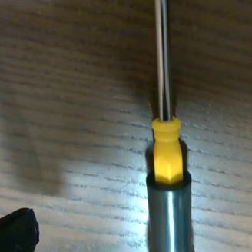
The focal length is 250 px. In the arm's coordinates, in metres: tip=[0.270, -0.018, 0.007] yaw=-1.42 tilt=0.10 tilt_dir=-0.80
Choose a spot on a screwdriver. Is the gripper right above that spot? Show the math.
Screwdriver: at (166, 147)
Where the gripper would land: (158, 218)
Gap right in the image: about 0.003 m
Gap up in the image: about 0.029 m
Image right, in the arm's axes = (cos(yaw), sin(yaw)) = (cos(-1.42), sin(-1.42)) = (0.150, -0.989)
Image up, in the arm's axes = (-sin(yaw), cos(yaw)) = (0.989, 0.150)
Move = gap right * image right + gap up * image up = 0.003 * (0.150, -0.989) + 0.029 * (0.989, 0.150) = (0.029, 0.001) m
Target = tip + move = (0.270, -0.018) + (0.029, 0.001) = (0.299, -0.017) m
Distance to move = sqrt(0.029^2 + 0.001^2) = 0.029 m
Lined up (within 0.02 m)? 0.029 >= 0.02, so no
